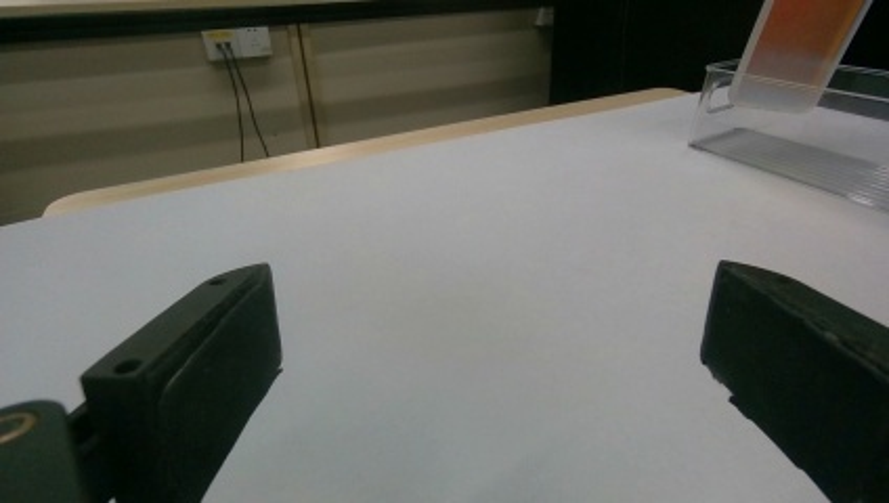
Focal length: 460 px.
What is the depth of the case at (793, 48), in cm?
38.3
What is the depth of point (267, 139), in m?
1.40
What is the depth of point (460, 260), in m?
0.28
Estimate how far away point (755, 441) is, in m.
0.18
